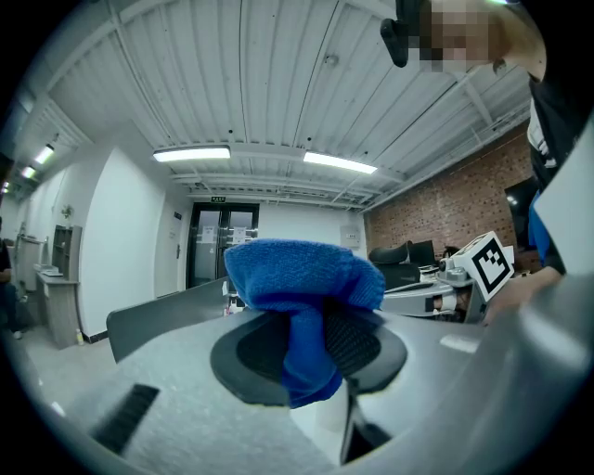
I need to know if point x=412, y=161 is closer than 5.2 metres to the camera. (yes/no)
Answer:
yes
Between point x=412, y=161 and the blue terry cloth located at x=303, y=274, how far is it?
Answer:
roughly 3.37 metres
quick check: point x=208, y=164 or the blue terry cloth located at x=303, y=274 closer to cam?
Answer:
the blue terry cloth located at x=303, y=274
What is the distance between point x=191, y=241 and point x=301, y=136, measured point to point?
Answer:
roughly 3.53 metres
